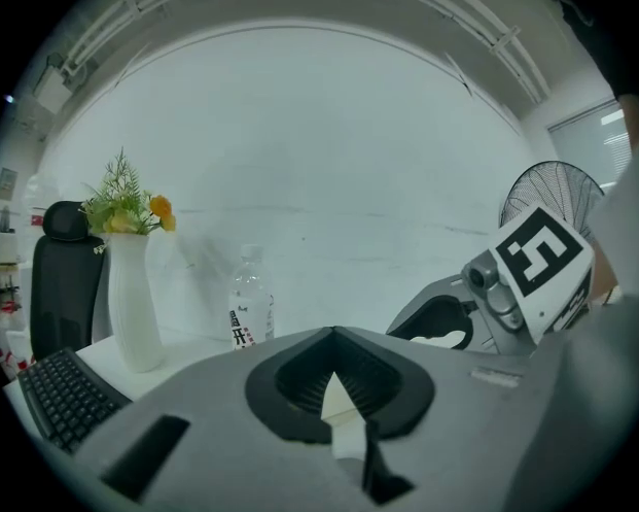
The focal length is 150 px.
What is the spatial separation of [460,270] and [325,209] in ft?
1.51

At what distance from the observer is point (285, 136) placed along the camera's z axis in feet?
1.07

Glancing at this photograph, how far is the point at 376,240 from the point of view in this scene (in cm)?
35.3

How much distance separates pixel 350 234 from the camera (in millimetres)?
346

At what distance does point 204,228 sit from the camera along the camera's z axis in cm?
31.1

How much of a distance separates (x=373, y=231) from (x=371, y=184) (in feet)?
0.38

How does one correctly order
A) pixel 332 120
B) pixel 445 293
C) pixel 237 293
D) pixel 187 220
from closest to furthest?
pixel 445 293 < pixel 237 293 < pixel 187 220 < pixel 332 120

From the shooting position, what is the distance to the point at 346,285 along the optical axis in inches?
13.66

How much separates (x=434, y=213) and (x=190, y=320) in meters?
0.71

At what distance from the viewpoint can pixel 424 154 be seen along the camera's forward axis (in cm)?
36.9

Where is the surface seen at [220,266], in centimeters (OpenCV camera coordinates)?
(-22.1, 2.3, 31.7)

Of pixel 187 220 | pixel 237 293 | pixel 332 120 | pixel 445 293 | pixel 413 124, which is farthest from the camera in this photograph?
pixel 413 124

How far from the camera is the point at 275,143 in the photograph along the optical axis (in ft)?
1.07

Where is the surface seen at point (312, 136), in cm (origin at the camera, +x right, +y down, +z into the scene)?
(-2.0, -30.1, 33.4)

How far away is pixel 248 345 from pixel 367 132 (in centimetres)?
53.8

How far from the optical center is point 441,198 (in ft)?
1.23

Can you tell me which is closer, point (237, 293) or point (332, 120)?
point (237, 293)

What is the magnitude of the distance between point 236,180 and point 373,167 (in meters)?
0.34

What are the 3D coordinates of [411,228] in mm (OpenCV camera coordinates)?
(238, -72, 364)

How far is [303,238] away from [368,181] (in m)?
0.21

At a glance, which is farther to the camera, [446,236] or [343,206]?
[446,236]

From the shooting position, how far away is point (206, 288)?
0.31 meters

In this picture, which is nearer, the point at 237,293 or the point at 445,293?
the point at 445,293
